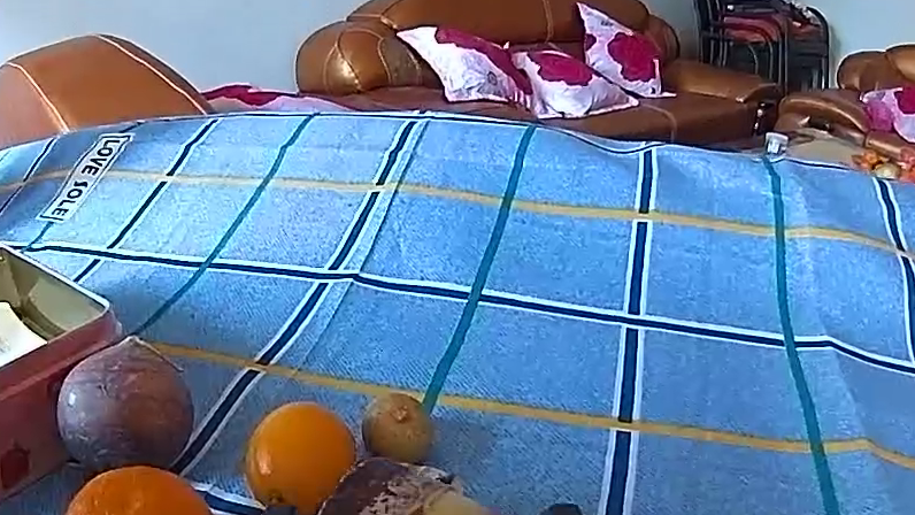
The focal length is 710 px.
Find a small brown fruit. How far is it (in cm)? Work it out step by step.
Location: (398, 429)
Edges: (362, 418), (434, 433)
Apparent size = sqrt((434 - 362)^2 + (433 - 418)^2) = 74 px
Physical size: about 2.5 cm
Depth = focal length * physical size / apparent size = 710 * 2.5 / 74 = 24.0 cm
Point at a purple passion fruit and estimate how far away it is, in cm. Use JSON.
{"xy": [124, 406], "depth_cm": 22.1}
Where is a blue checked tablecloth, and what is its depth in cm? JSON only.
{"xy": [697, 331], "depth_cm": 31.4}
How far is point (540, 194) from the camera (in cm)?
39.5
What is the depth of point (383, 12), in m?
2.486
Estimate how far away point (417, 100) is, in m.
2.162
